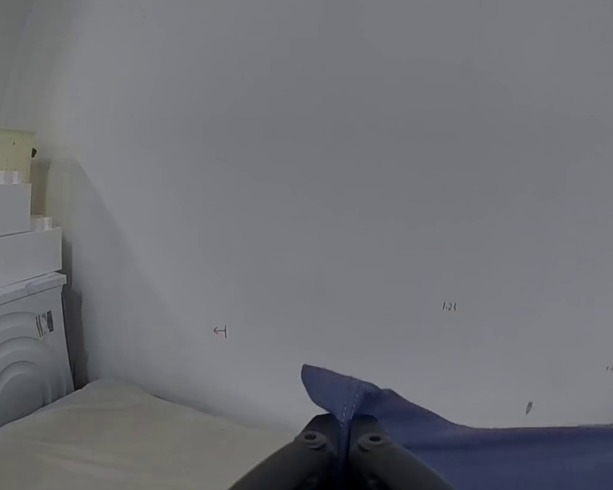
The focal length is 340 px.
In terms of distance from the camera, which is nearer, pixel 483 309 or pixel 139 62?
pixel 483 309

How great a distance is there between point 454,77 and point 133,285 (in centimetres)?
117.3

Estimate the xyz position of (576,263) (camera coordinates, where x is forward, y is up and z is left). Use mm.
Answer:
(752, -39, -750)

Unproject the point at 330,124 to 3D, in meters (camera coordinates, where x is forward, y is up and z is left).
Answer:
(0.881, 0.324, -0.059)

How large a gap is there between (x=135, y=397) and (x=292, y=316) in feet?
1.95

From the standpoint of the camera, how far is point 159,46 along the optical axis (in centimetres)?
98.3

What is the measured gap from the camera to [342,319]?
36.13 inches

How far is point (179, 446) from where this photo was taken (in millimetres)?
778

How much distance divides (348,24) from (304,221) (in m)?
0.58

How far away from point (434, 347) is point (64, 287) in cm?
137.5

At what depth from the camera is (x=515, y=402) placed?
2.686 ft

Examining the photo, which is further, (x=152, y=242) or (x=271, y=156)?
(x=152, y=242)

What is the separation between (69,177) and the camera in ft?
3.65

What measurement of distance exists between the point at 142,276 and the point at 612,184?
148.8 cm

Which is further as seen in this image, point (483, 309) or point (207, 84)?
point (207, 84)

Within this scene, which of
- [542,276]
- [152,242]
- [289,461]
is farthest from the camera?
[152,242]

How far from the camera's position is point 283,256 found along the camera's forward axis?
94.1 cm

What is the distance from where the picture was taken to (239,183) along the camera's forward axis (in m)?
0.95

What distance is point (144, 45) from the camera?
3.270 feet

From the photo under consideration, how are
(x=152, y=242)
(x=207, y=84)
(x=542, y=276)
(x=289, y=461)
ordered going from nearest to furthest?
(x=289, y=461) < (x=542, y=276) < (x=207, y=84) < (x=152, y=242)

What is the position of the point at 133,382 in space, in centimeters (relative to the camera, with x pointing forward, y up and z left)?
(111.7, -49.8, 66.5)

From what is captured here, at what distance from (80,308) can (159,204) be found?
57.5 cm

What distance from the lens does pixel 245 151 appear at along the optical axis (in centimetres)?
94.0
